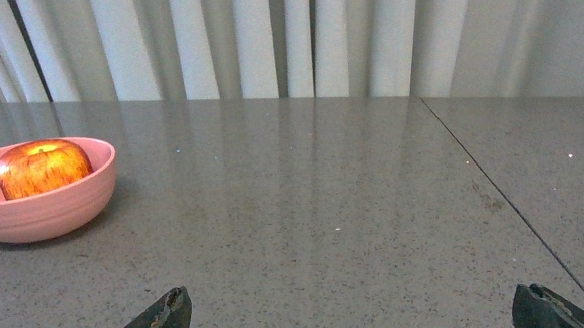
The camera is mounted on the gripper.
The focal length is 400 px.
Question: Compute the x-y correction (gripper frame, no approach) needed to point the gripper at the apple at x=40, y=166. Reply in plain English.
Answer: The sideways and vertical offset from the gripper's axis to the apple at x=40, y=166 is 23 centimetres left and 7 centimetres down.

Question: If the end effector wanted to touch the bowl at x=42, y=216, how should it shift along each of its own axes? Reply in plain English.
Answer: The fingertips will meet the bowl at x=42, y=216 after a gripper-frame move of 20 centimetres left, 8 centimetres down and 17 centimetres forward.

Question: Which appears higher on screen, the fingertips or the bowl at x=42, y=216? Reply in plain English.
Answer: The bowl at x=42, y=216 is higher in the shot.

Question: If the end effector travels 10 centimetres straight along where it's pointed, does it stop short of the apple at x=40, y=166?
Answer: Yes

